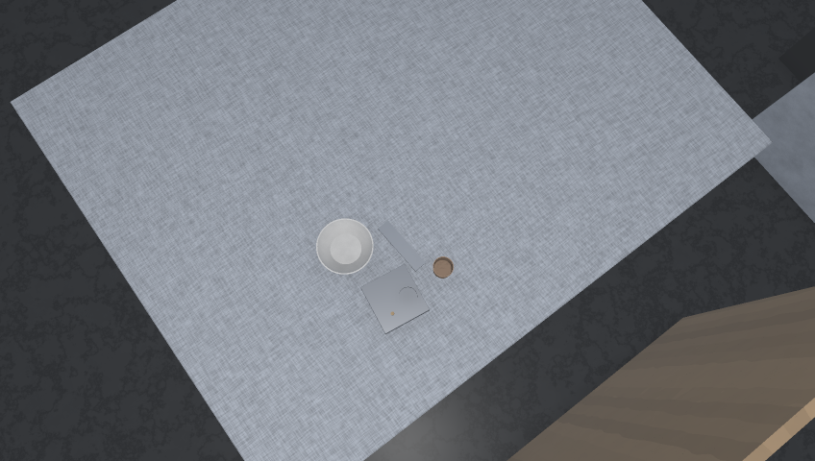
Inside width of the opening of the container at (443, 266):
0.035m
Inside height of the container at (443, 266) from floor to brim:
0.020m
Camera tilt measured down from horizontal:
76 deg
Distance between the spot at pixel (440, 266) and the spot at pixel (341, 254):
0.185m
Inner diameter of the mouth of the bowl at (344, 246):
0.100m
